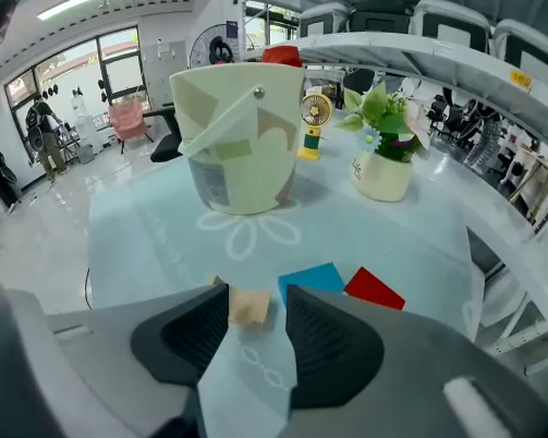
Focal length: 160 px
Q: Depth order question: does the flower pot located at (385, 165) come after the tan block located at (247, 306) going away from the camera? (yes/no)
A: yes
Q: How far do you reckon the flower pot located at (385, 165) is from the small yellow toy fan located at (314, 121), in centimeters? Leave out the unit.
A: 18.8
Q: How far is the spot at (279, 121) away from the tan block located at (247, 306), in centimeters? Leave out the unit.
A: 18.5
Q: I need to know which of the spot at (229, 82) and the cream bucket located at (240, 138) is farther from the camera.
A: cream bucket located at (240, 138)
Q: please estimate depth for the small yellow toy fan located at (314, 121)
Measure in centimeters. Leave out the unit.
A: 33.1
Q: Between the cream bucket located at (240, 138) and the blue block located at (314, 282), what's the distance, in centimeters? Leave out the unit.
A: 16.5
